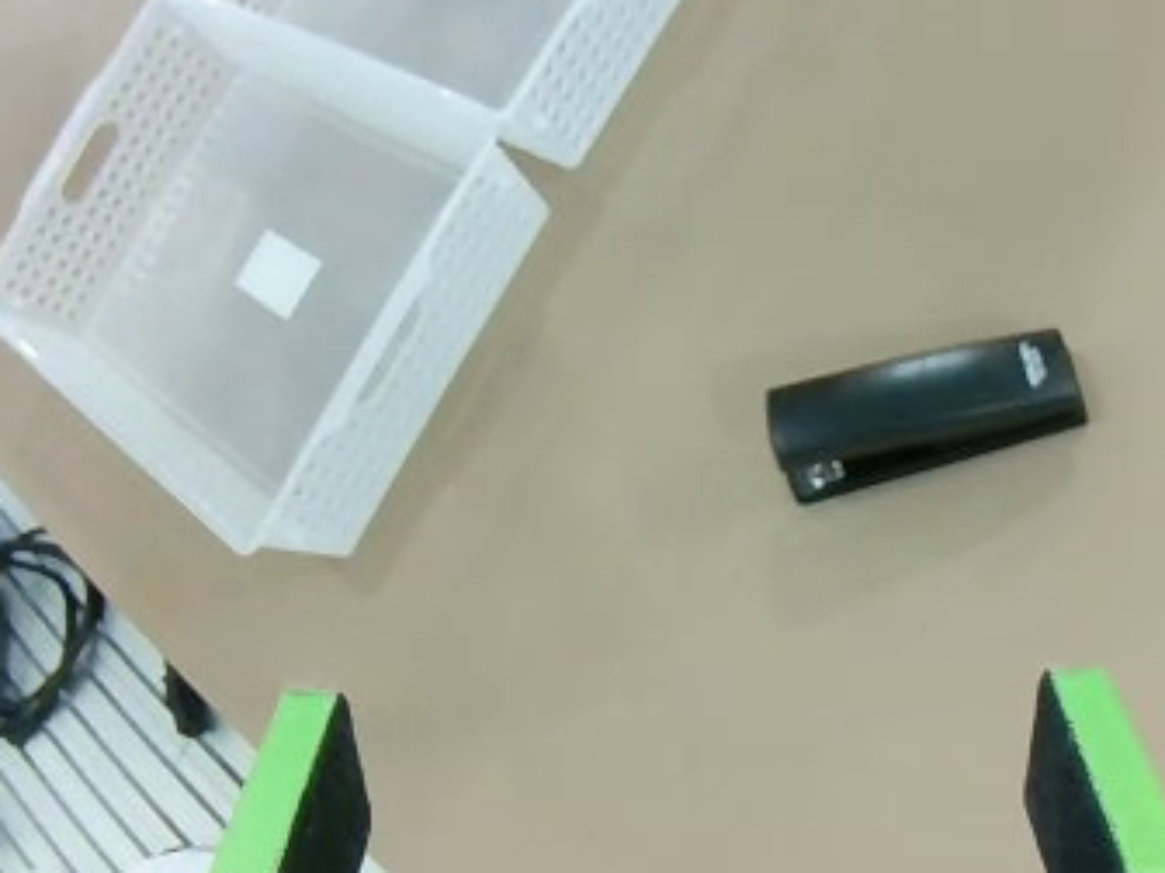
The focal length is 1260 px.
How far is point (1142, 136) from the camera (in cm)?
49.1
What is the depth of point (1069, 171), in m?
0.499
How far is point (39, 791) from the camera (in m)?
0.791
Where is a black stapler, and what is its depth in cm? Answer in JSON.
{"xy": [896, 417], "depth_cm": 45.2}
